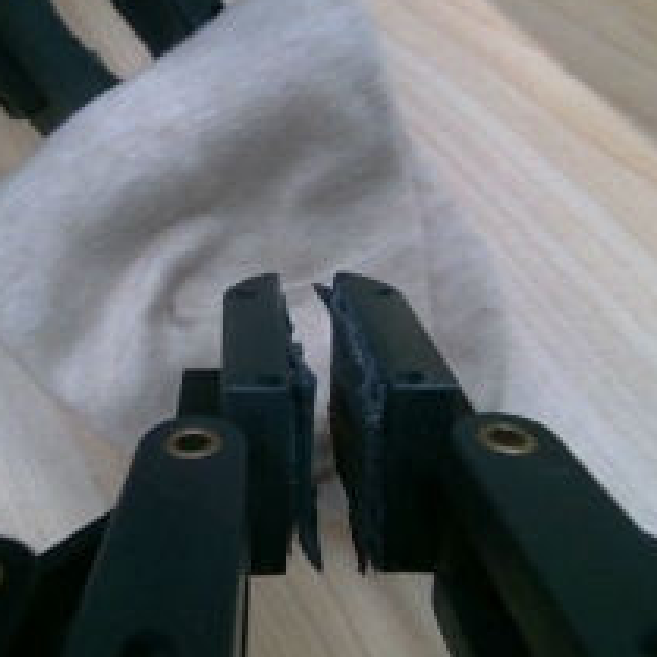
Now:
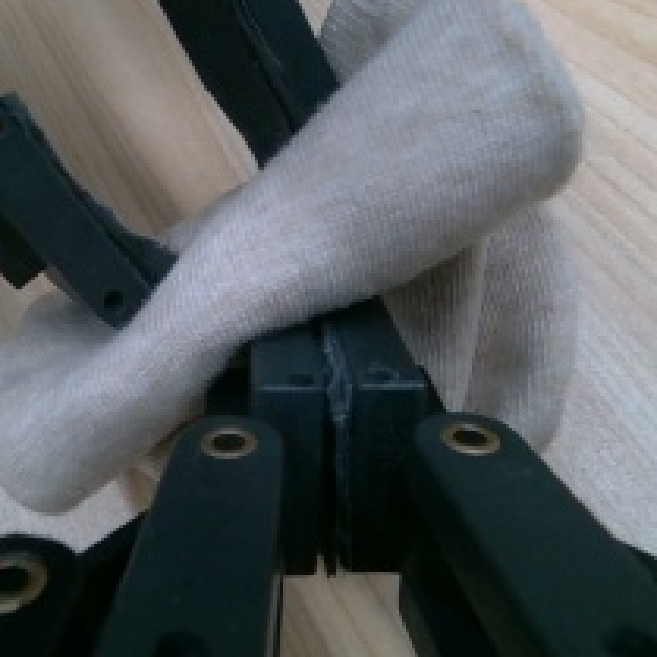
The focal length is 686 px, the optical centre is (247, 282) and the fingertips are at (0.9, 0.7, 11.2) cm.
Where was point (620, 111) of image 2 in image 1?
[468, 108]
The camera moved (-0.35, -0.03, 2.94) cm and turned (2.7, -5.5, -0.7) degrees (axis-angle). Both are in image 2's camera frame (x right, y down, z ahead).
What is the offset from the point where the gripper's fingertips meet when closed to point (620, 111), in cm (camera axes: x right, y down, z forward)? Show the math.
Same point in image 1: (468, 108)
Lens distortion: small
Corrected for the turn = (468, 108) rotated by (-2.7, 5.5, 0.7) degrees = (542, 140)
Parallax in x = 542 − 620 = -78 px
Pixels from centre = 542 − 247 = 295 px
Depth = (focal length × move right − pixels from centre × move ahead) ÷ parallax = (686 × (-0.35) − 295 × 2.94) ÷ (-78) = (-240.1 − 867.3) ÷ (-78) = -1107.4 ÷ (-78) = 14.2 cm
Right of the camera = (x − centre x) × depth ÷ focal length = (620 − 247) × 14.2 ÷ 686 = 7.7 cm
Down from the camera = (y − centre y) × depth ÷ focal length = (111 − 282) × 14.2 ÷ 686 = -3.5 cm
Offset = (right, down, depth) − fingertips = (7.7, -3.5, 14.2) − (0.9, 0.7, 11.2) = (6.8, -4.2, 3.0) cm
Would the fingertips close on that exact spot? no
